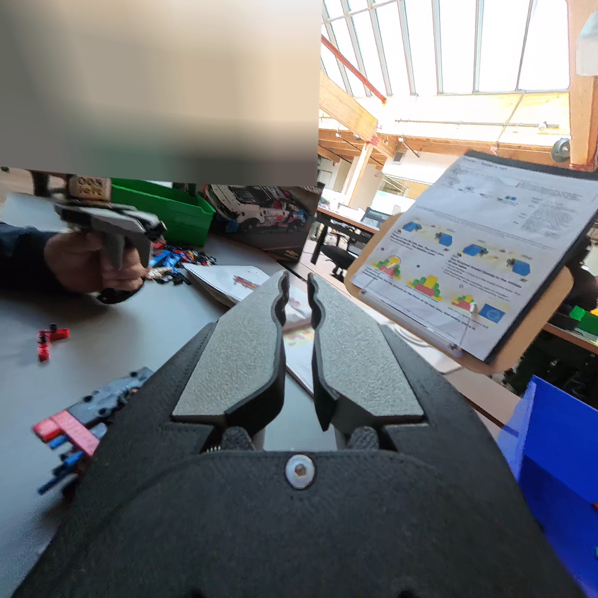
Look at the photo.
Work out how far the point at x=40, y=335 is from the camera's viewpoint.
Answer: 25 cm
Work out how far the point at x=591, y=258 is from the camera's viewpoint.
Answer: 456 cm
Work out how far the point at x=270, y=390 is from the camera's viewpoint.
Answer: 7 cm
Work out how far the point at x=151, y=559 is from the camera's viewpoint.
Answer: 4 cm
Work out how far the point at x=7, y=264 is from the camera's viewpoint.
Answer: 29 cm
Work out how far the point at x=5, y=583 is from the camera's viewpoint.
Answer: 13 cm
